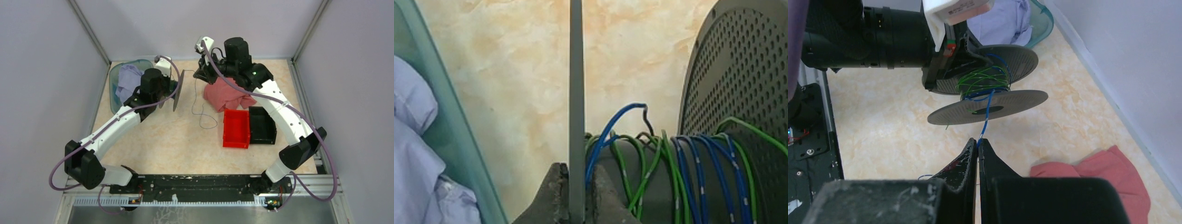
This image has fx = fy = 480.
### i need the depth for the dark grey perforated plastic spool at [781, 125]
[centimetres] Digits only.
15.0

### i need the depth for the point at [526, 143]
[centimetres] Digits only.
42.5

### i need the depth for the point at [401, 134]
[centimetres] Digits only.
37.1

### i need the depth for the point at [663, 64]
[centimetres] Digits only.
43.4

### i need the depth for the point at [709, 185]
[centimetres] Digits only.
16.1

